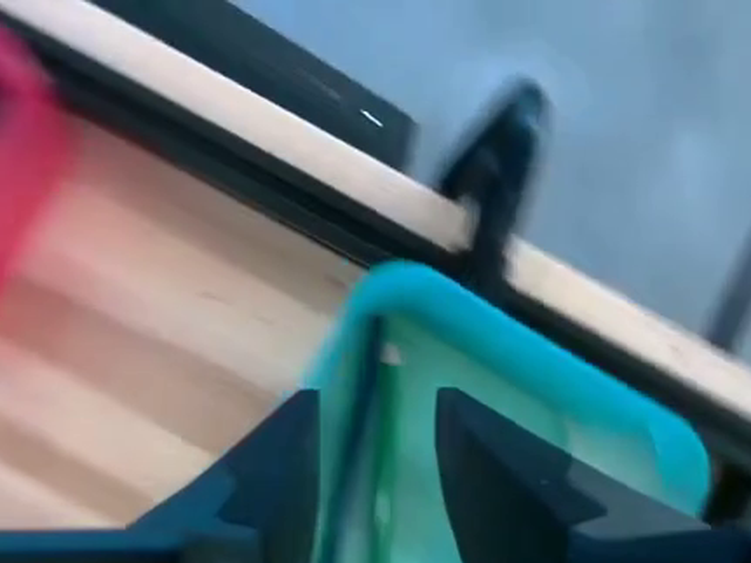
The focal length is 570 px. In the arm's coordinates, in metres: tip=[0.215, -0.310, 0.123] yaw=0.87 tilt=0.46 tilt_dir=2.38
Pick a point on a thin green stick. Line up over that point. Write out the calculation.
Thin green stick: at (387, 436)
Where the gripper would land: (351, 390)
Gap right in the image ≈ 0.015 m
Gap up in the image ≈ -0.019 m
Image right, in the arm's axes = (cos(yaw), sin(yaw)) = (cos(0.87), sin(0.87)) = (0.645, 0.764)
Image up, in the arm's axes = (-sin(yaw), cos(yaw)) = (-0.764, 0.645)
Move = gap right × image right + gap up × image up = 0.015 × (0.645, 0.764) + (-0.019) × (-0.764, 0.645) = (0.024, -0.001) m
Goal = tip + move = (0.215, -0.310) + (0.024, -0.001) = (0.239, -0.311) m
Length of the move = √(0.024² + (-0.001)²) = 0.024 m
Lined up already (within 0.02 m)? 0.024 ≥ 0.02, so no
